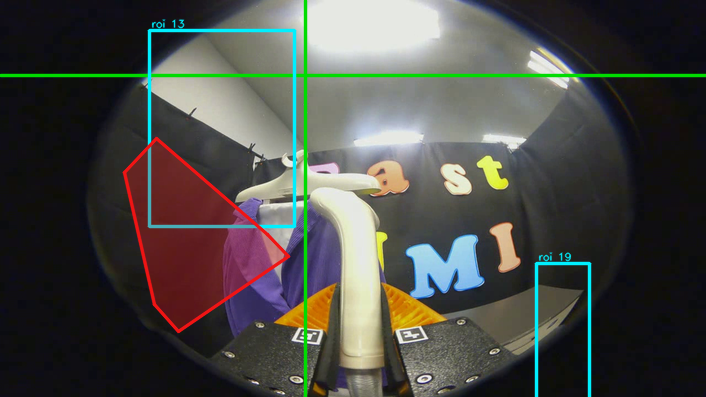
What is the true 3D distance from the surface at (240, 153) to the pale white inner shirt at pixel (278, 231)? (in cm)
I'd say 113.0 cm.
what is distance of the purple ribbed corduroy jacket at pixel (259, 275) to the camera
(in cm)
I'd estimate 27.7 cm.
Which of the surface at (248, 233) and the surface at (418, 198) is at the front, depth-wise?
Should be the surface at (248, 233).
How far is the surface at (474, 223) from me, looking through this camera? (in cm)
Roughly 75.9 cm from the viewpoint.
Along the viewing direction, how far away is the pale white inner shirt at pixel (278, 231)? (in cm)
It's roughly 34.3 cm from the lens.
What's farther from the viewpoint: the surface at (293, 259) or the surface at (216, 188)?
The surface at (216, 188) sits farther back.
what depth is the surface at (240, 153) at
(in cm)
Its depth is about 107.2 cm.
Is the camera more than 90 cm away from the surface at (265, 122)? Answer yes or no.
yes
